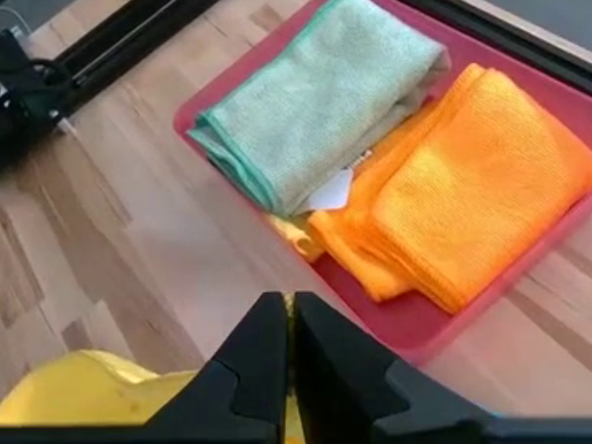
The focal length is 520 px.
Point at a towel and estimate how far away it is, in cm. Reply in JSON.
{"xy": [347, 81], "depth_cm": 36.6}
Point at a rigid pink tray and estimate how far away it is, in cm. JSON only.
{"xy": [415, 328], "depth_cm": 33.2}
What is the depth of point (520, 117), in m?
0.315
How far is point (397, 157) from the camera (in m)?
0.352
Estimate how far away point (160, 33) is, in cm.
55.4
